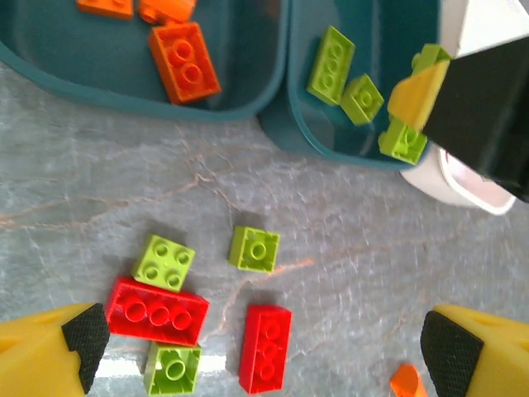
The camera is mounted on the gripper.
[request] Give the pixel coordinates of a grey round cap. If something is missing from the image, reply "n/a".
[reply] n/a
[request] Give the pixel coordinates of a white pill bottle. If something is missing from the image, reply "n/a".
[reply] n/a
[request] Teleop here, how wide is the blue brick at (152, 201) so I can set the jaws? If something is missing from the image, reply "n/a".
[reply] n/a
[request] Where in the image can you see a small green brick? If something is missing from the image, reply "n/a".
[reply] (173, 368)
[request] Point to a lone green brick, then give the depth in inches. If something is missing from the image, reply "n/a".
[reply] (254, 249), 10.2 inches
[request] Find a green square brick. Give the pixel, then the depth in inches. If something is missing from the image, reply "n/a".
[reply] (164, 262), 8.6 inches
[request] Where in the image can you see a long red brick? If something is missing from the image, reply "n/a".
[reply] (157, 310)
